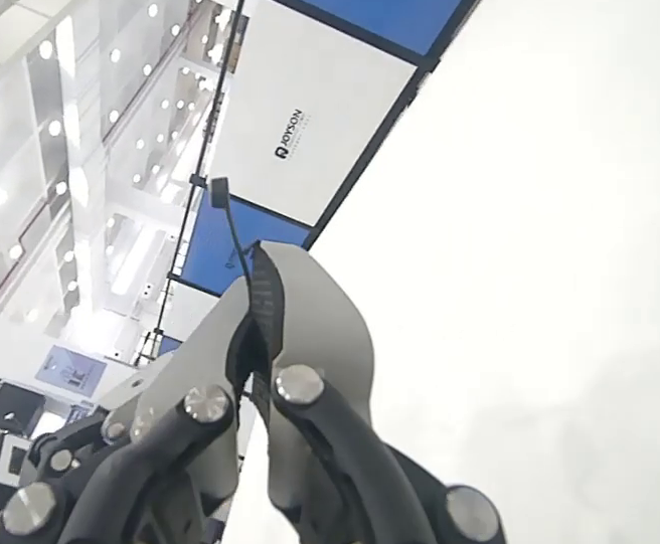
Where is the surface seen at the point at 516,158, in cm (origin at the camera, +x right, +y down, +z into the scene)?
(9.6, -5.9, 25.9)

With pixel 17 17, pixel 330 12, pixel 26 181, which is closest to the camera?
pixel 330 12

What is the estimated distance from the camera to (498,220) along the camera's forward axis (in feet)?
0.825

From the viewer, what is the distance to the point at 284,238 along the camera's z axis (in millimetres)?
3515

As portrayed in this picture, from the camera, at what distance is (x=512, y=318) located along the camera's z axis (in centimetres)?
21.0

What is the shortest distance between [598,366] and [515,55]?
0.221 m

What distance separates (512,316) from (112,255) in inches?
342.25

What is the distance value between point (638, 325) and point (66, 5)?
29.372ft

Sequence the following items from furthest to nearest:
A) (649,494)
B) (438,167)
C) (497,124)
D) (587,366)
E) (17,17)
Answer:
(17,17), (438,167), (497,124), (587,366), (649,494)

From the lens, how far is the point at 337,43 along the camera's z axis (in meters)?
2.410

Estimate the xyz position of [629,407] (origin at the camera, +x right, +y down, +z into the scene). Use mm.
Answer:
(86, 41, 147)

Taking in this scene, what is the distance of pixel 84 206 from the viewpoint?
808.0 centimetres

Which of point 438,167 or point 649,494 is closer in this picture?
point 649,494

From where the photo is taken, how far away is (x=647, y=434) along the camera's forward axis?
139 millimetres

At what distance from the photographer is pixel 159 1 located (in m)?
8.828

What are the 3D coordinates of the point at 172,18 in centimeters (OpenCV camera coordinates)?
(-327.8, -526.9, 921.4)

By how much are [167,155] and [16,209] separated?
2.947 meters

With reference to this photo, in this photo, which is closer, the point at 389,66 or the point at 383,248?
the point at 383,248

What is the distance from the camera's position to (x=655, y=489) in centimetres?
13.1

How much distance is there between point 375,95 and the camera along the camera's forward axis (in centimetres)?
261.6

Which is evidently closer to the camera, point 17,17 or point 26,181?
point 17,17

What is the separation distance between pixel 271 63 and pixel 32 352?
477.1 cm

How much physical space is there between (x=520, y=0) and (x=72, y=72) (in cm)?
898.9
